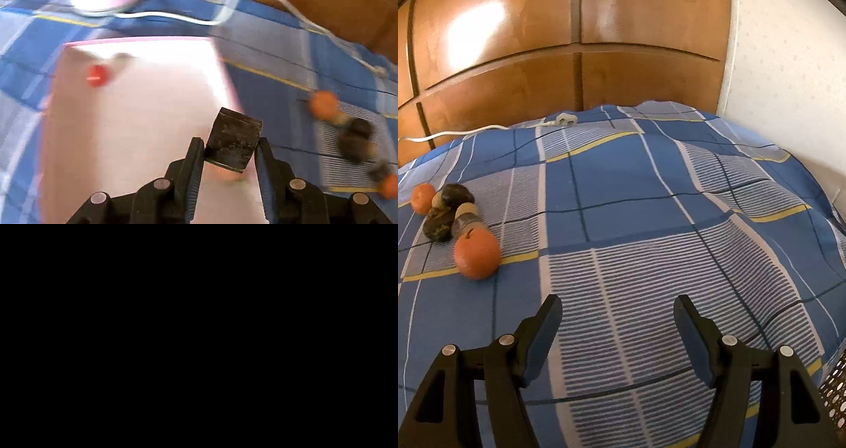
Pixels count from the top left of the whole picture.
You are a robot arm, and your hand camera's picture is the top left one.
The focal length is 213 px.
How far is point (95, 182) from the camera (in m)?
0.148
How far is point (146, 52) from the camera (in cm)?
25.1
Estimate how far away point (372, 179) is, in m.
0.233
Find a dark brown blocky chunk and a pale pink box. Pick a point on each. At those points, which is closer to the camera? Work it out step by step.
Dark brown blocky chunk: pixel (235, 131), depth ≈ 11.2 cm
Pale pink box: pixel (133, 116), depth ≈ 20.2 cm
Compare the depths: 11.2 < 20.2
Closer: dark brown blocky chunk
